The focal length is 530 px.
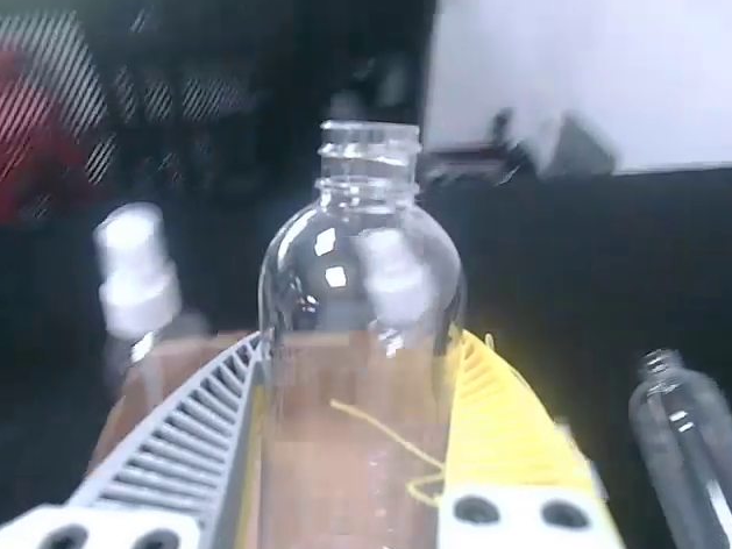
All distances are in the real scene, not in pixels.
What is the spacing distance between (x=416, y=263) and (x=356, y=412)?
0.031 m

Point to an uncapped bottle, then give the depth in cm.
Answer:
(366, 205), 10.2 cm

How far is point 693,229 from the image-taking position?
1.519ft

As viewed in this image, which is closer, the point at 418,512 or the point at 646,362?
the point at 418,512

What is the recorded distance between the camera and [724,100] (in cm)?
87.1

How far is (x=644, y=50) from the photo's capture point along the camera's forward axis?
1002 mm

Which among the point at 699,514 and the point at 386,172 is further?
the point at 699,514

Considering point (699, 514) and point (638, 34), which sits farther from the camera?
point (638, 34)

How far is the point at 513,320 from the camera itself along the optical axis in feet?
1.228

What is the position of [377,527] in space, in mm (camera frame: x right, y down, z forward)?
(2, 49, 103)

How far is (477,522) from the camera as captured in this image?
7.8 cm

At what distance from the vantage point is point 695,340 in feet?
1.161

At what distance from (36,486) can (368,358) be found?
26.7 cm

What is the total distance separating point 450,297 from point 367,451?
0.112 ft

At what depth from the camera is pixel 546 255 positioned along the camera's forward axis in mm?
437

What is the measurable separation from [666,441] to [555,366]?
0.071 m

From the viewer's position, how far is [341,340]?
10.1 centimetres

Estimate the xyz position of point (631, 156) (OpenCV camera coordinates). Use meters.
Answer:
(0.528, -0.236, 1.068)
